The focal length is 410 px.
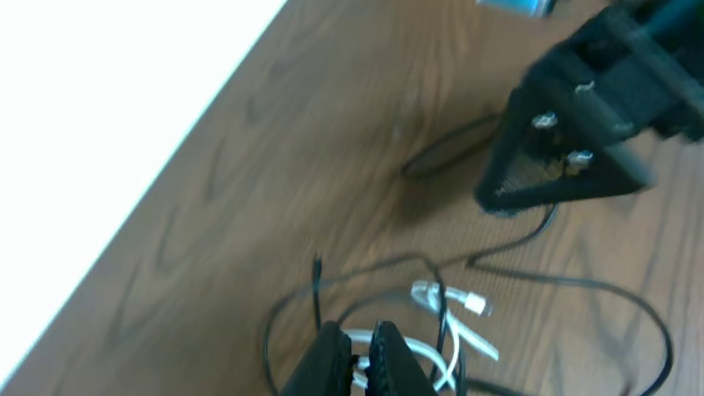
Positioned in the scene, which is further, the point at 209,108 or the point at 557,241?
the point at 209,108

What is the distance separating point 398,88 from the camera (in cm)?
55.1

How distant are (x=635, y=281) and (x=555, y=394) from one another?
0.125 m

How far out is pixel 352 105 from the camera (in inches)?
21.85

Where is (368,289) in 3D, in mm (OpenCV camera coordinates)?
(17, 93, 413)

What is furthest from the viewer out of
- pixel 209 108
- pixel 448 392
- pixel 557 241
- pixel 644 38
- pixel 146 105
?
pixel 209 108

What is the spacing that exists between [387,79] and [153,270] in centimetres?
39.0

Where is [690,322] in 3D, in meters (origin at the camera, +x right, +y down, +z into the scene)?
(0.282, 0.104, 0.327)

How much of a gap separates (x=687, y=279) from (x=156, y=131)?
2.056 feet

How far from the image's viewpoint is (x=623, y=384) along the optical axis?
31.8 cm

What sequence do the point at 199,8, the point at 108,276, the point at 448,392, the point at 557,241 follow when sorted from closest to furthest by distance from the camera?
the point at 448,392
the point at 557,241
the point at 108,276
the point at 199,8

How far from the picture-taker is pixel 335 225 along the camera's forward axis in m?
0.462

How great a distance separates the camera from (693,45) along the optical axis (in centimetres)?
15.7

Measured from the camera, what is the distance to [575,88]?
160mm

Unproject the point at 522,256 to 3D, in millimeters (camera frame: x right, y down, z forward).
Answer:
(166, 57, 391)

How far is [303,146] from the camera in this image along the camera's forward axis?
53.7cm

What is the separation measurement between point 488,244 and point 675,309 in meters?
0.163

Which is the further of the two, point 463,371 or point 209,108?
point 209,108

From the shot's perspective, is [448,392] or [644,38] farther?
[448,392]

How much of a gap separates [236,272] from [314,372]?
415 millimetres

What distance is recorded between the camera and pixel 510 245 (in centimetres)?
39.9

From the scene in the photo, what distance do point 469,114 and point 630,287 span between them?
25.6 cm

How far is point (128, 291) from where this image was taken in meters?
0.485
